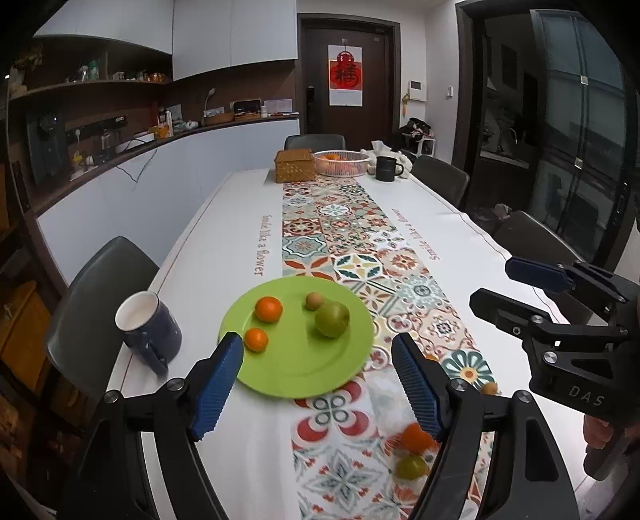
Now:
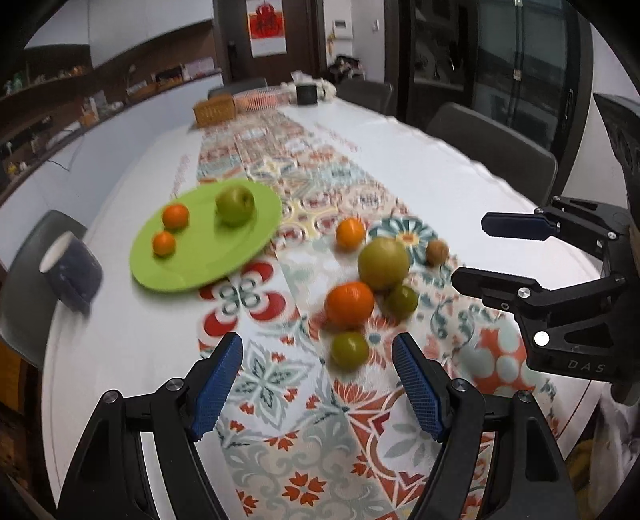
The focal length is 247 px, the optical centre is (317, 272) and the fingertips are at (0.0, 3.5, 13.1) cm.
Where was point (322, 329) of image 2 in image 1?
[394, 449]
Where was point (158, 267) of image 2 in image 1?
[251, 362]
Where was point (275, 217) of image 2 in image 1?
[367, 342]
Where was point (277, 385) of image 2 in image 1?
[354, 484]
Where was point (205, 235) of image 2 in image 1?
[298, 339]
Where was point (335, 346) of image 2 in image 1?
[401, 463]
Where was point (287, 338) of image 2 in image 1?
[367, 452]
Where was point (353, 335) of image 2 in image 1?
[417, 458]
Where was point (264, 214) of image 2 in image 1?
[357, 336]
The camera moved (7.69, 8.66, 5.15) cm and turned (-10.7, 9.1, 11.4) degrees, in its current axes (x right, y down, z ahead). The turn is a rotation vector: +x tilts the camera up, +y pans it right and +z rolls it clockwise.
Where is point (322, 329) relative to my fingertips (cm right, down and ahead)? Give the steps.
Same point in image 1: (394, 449)
Lens distortion: too large to triangulate
Depth ≈ 20.7 cm
Right of the camera = (x − centre x) × depth ÷ focal length = (322 − 317) × 20.7 ÷ 247 = 0.4 cm
Down from the camera = (y − centre y) × depth ÷ focal length = (329 − 272) × 20.7 ÷ 247 = 4.8 cm
From the fingertips = (right, down, depth) − fingertips = (0.4, 4.8, 20.7) − (0.0, 3.5, 13.1) = (0.4, 1.3, 7.6) cm
If I closed now, would that point be between the fingertips? no
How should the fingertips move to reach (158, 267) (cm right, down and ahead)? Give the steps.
Same point in image 1: (251, 362)
Lens distortion: too large to triangulate
Depth ≈ 25.4 cm
Right of the camera ≈ -19.3 cm
Down from the camera ≈ -0.6 cm
From the fingertips = (right, down, depth) − fingertips = (-19.3, -0.6, 25.4) − (0.0, 3.5, 13.1) = (-19.3, -4.1, 12.3) cm
If I closed now, would that point be between the fingertips? no
